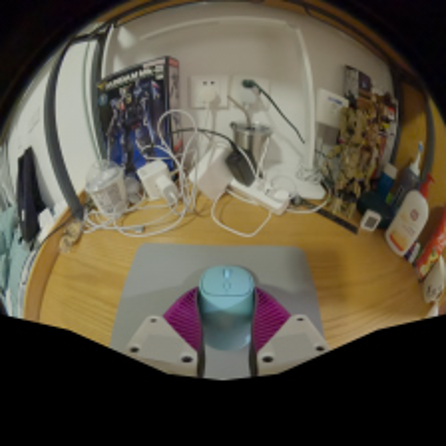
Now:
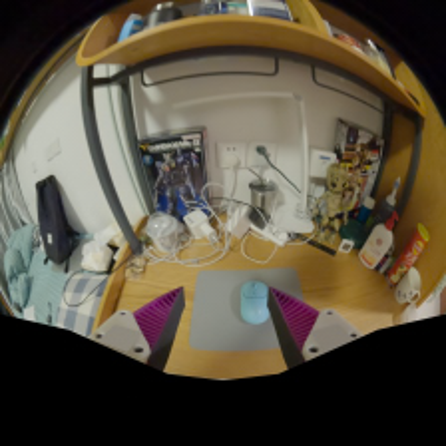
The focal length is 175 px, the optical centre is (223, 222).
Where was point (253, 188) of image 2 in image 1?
[237, 127]
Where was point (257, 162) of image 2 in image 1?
[244, 98]
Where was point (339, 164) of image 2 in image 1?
[354, 109]
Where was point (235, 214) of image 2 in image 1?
[206, 157]
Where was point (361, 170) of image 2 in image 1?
[379, 127]
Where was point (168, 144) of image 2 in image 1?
[126, 76]
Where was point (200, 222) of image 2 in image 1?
[155, 172]
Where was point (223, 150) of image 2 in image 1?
[198, 85]
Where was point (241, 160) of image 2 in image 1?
[222, 96]
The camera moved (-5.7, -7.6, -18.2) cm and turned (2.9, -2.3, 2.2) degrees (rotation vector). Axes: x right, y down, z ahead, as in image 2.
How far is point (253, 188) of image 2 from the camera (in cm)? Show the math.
Match in image 1: (237, 127)
Lens distortion: too large to triangulate
Depth ≈ 50.3 cm
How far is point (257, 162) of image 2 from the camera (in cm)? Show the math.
Match in image 1: (244, 98)
Lens distortion: too large to triangulate
Depth ≈ 51.3 cm
